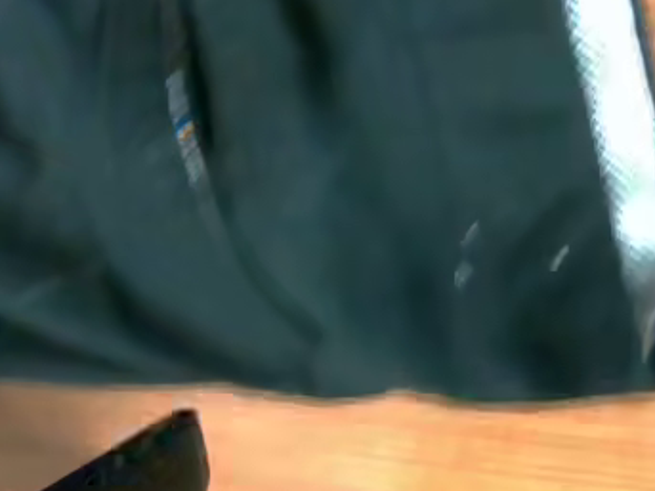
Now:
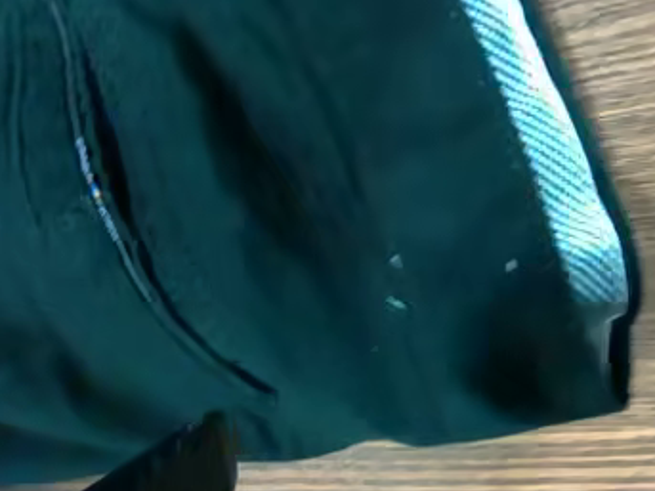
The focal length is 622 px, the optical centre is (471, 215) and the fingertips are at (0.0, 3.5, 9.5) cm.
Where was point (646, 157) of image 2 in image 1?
out of view
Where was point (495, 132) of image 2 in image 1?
[578, 135]
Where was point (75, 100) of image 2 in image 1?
[170, 37]
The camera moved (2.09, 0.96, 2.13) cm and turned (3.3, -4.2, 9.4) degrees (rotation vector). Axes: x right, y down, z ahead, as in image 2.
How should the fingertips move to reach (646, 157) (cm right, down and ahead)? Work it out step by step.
Same point in image 1: out of view, so can't triangulate
Estimated depth: about 13.0 cm
Right of the camera = (x - centre x) * depth / focal length = (646 - 471) * 13.0 / 622 = 3.7 cm
Down from the camera = (y - centre y) * depth / focal length = (157 - 215) * 13.0 / 622 = -1.2 cm
Offset = (right, down, depth) - fingertips = (3.7, -1.2, 13.0) - (0.0, 3.5, 9.5) = (3.7, -4.7, 3.5) cm
Between the fingers? no
